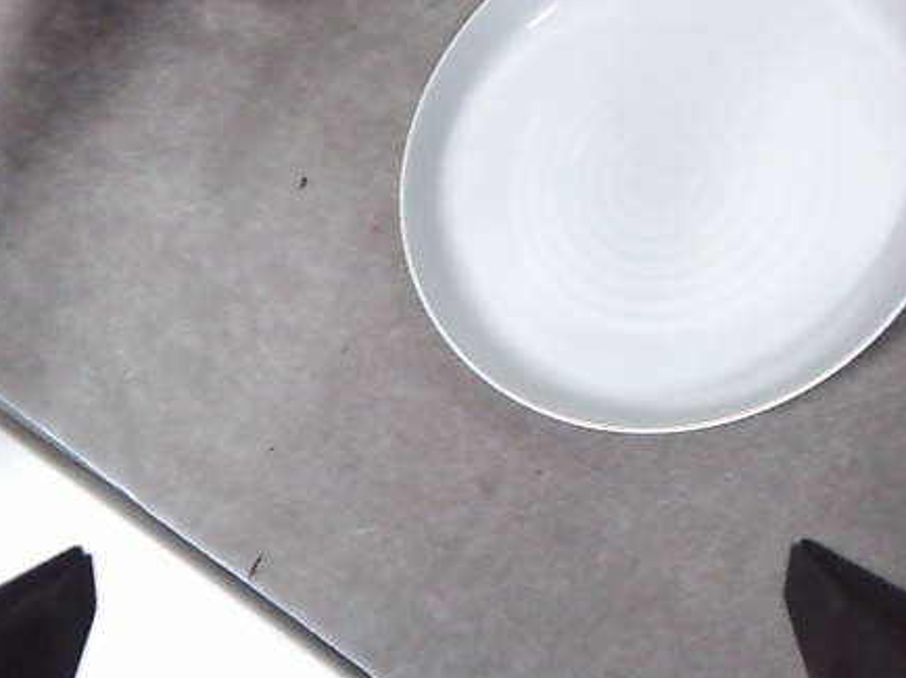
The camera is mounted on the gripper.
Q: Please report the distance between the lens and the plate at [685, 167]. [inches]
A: 12.7 in
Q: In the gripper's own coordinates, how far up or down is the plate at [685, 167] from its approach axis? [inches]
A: up by 0.5 in
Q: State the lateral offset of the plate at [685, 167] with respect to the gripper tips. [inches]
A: right by 3.3 in
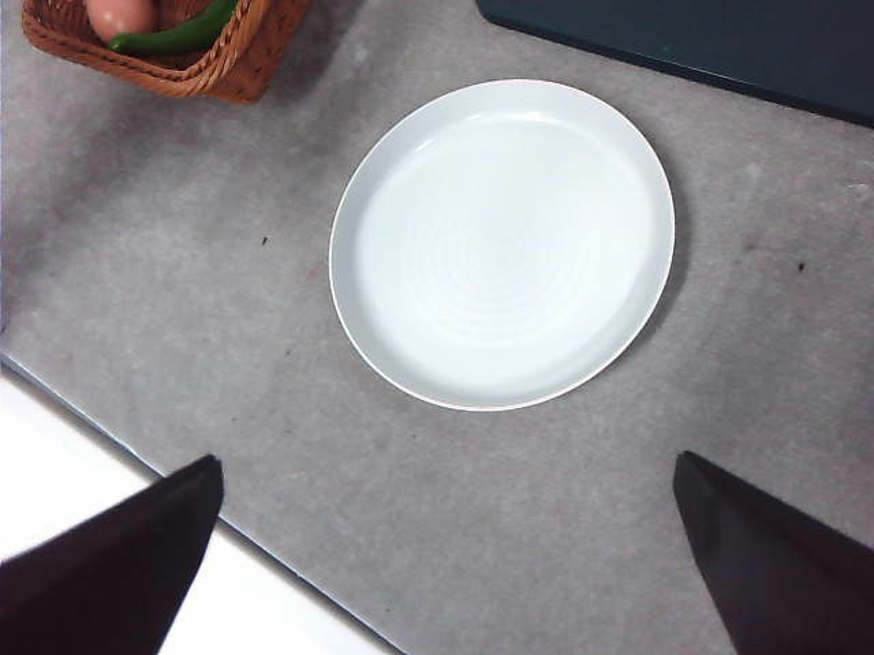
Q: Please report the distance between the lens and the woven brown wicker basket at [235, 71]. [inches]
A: 15.0 in
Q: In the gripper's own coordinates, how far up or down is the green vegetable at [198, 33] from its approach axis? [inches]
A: up by 4.1 in
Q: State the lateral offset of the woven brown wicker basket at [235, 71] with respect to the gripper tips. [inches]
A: left by 5.1 in
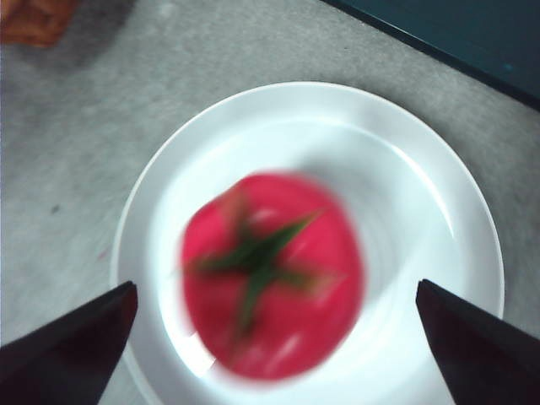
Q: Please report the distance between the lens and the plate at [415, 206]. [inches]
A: 7.3 in
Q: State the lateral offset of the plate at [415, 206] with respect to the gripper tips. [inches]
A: right by 2.6 in
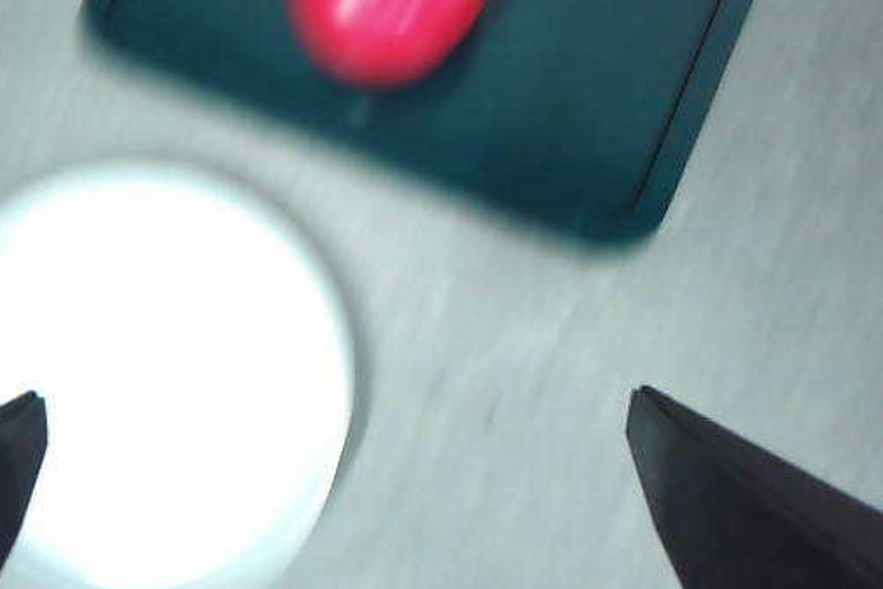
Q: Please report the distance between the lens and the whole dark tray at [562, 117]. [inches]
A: 13.1 in
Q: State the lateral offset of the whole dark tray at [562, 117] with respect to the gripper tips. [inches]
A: right by 3.7 in
